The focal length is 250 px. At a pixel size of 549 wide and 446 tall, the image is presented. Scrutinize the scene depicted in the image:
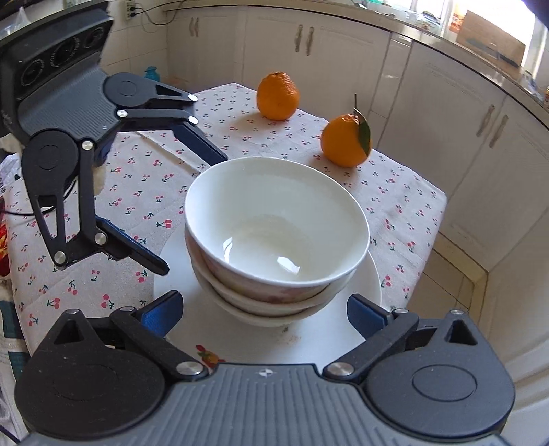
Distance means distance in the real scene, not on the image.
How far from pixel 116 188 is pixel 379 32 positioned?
3.256 feet

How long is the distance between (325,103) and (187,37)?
3.664ft

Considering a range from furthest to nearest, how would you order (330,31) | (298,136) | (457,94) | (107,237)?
(330,31)
(457,94)
(298,136)
(107,237)

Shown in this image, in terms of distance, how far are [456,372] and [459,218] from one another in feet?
3.647

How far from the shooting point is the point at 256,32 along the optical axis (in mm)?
988

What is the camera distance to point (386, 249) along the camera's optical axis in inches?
11.23

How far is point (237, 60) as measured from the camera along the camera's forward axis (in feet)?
3.880

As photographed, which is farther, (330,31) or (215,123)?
(330,31)

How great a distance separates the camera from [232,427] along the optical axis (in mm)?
37

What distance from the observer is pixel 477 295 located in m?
0.816

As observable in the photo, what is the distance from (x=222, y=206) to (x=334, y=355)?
0.142m

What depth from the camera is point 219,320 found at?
0.195m

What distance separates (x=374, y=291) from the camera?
0.631ft

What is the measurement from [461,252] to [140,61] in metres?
2.310

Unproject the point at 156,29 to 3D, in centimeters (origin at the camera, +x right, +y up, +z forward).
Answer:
(-79.3, 149.9, 128.1)

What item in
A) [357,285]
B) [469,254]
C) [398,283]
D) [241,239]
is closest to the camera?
[241,239]

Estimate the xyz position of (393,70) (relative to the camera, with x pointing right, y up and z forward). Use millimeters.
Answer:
(478, 618, 721)

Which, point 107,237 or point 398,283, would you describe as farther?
point 398,283

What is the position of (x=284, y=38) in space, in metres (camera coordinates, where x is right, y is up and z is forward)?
(0.087, 0.913, 0.930)

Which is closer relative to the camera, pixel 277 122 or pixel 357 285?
pixel 357 285

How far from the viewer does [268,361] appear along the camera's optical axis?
18.0 cm

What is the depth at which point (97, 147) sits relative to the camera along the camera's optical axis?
0.448 feet

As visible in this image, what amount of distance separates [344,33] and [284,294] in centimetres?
108.5
